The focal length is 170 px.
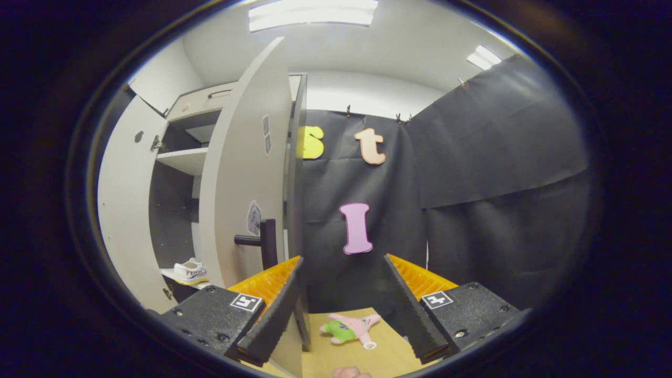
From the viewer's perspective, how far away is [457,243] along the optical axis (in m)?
0.629

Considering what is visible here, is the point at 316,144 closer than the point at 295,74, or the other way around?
the point at 295,74

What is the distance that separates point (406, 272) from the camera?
10.8 centimetres

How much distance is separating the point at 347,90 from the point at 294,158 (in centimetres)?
127.4

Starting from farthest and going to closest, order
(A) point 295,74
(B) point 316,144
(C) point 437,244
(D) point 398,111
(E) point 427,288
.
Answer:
(D) point 398,111 → (B) point 316,144 → (C) point 437,244 → (A) point 295,74 → (E) point 427,288

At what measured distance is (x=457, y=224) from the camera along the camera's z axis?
2.117 feet

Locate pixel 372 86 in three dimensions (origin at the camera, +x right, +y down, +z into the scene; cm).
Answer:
(33.4, -115.9, 128.4)

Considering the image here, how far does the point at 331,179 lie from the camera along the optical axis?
96.0 cm

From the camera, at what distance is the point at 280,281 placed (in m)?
0.099

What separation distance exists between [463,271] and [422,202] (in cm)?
52.0

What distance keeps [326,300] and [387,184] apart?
85.6 cm

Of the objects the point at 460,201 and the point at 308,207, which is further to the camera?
the point at 308,207

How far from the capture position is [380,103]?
3.971ft

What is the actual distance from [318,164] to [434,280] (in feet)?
3.072

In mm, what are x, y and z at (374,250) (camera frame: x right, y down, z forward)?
(202, 361, 869)

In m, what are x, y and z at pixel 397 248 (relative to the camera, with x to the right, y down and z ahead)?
(0.337, 0.358, 0.863)

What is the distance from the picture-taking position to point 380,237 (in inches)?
35.36

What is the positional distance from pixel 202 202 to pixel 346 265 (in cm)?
86.5

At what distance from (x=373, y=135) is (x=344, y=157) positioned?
29.0 centimetres

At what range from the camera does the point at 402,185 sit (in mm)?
961

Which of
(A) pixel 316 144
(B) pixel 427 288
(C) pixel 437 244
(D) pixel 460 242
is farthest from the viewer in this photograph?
(A) pixel 316 144

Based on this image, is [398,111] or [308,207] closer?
[308,207]

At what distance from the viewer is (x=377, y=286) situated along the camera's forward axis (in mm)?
807
